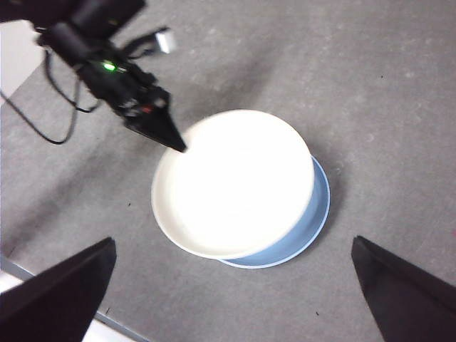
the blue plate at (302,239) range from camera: 0.403 m
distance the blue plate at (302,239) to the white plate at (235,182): 0.111 m
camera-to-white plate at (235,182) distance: 0.391 m
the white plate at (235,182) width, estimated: 0.225 m
